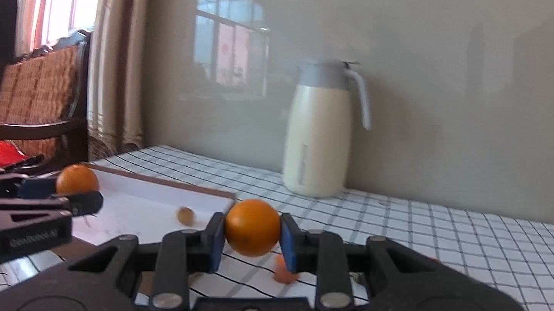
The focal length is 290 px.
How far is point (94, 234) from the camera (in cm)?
34.5
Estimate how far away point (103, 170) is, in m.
0.489
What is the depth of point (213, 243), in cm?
10.2
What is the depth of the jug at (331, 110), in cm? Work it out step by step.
Actual span ≈ 26.5 cm
Edge pixels: (317, 196), (340, 60)
Span in pixels = √((340 - 317)² + (196 - 60)²) = 138 px
Depth = focal length × actual span / span in pixels = 290 × 26.5 / 138 = 55.7 cm
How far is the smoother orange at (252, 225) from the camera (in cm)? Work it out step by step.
Actual span ≈ 2.8 cm
Edge pixels: (252, 199), (252, 256)
Span in pixels = 256 - 199 = 57 px
Depth = focal length × actual span / span in pixels = 290 × 2.8 / 57 = 14.2 cm
